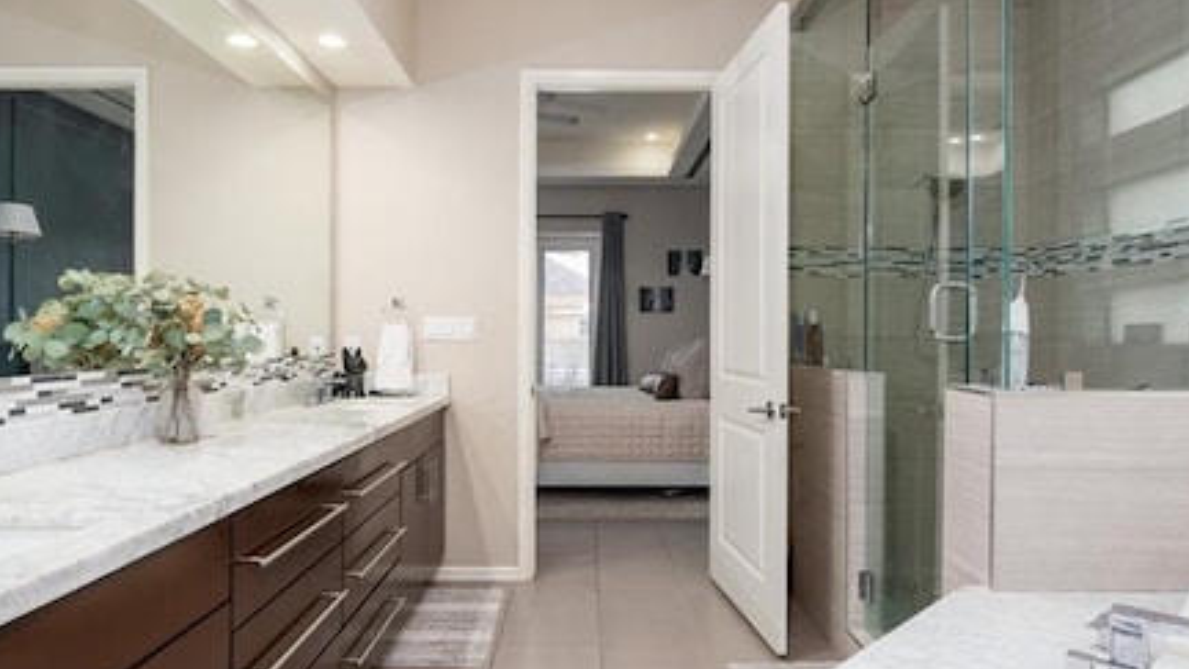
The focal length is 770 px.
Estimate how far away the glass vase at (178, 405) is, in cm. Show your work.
Opposite edges: (181, 366), (181, 444)
Physical size ≈ 21.4 cm
Size in the image = 444 − 366 = 78 px
Depth = focal length × physical size / size in the image = 770 × 21.4 / 78 = 211.3 cm
